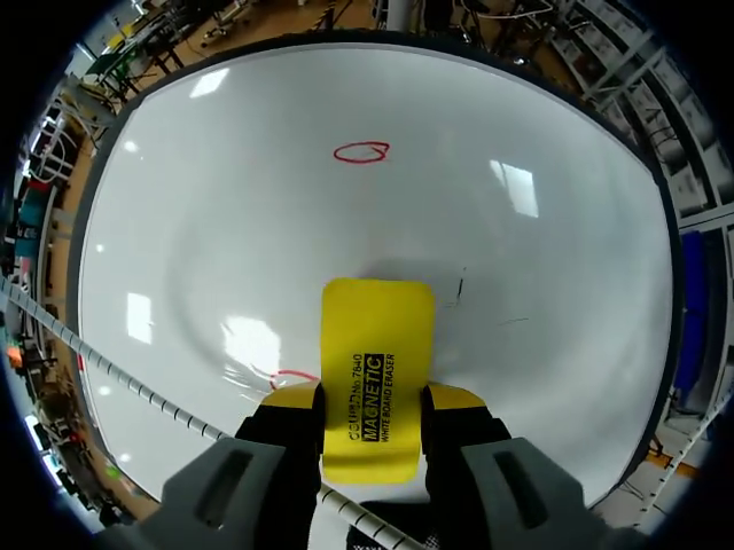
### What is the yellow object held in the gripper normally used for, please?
Wiping marks off a whiteboard.

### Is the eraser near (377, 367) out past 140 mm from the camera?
No

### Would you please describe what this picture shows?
A gripper holds a yellow magnetic whiteboard eraser over a whiteboard with a few red and dark marks, in a cluttered room with a wooden-coloured floor.

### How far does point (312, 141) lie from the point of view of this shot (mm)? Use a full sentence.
In camera coordinates, point (312, 141) has a depth of 147 mm.

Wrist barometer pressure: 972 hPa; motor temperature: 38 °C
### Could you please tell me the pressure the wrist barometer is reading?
972 hPa

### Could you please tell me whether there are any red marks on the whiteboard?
Yes, there are red marks on the whiteboard.

